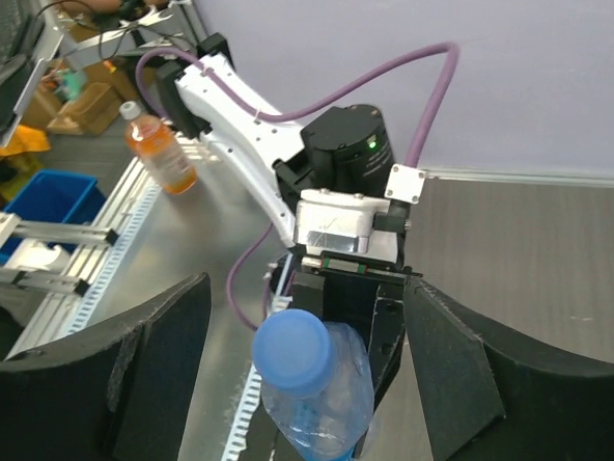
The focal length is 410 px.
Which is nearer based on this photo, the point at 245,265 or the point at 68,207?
the point at 245,265

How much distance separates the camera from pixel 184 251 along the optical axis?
0.784 meters

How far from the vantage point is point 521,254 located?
2.061ft

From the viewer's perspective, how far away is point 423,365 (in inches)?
4.69

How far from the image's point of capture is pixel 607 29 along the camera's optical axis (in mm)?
536

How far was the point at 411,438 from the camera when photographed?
52.0 centimetres

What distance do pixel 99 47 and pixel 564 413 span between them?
2.602ft

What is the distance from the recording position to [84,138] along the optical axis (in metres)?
2.520

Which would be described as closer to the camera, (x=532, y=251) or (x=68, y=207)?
(x=532, y=251)

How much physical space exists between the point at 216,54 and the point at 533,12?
430 mm

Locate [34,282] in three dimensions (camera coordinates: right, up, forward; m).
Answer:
(-0.535, -0.103, 0.797)

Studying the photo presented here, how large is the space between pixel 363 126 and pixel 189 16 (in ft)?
1.727

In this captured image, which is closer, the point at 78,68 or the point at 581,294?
the point at 581,294

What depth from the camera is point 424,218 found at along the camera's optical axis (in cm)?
70.7

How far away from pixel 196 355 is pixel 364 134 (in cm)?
19.5

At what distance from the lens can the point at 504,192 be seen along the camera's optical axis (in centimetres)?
70.0

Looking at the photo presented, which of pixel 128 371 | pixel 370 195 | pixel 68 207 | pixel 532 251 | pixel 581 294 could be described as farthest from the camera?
pixel 68 207

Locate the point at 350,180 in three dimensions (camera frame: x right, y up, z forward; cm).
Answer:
(3.1, 3.6, 29.5)

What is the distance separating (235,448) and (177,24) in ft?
2.180

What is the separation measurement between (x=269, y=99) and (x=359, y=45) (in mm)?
219

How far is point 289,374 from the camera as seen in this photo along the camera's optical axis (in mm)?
153

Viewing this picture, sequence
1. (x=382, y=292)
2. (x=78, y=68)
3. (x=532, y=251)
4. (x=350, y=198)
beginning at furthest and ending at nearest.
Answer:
(x=78, y=68)
(x=532, y=251)
(x=382, y=292)
(x=350, y=198)

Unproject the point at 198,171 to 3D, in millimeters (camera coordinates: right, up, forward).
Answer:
(-240, 130, 903)
